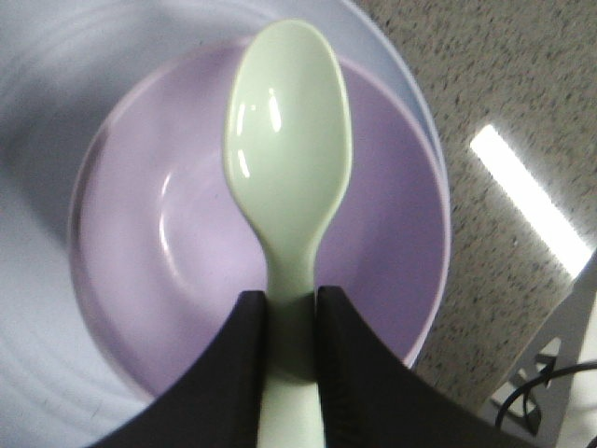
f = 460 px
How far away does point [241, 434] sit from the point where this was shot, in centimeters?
I'd say 6.1 cm.

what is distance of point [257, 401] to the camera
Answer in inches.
3.5 in from the camera.

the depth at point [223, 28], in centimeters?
20.6 cm from the camera.

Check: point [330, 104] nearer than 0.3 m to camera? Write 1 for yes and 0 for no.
1

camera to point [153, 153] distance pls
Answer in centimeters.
Point [153, 153] sits about 18.0 cm away.

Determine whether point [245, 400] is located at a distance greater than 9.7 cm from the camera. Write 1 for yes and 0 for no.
0

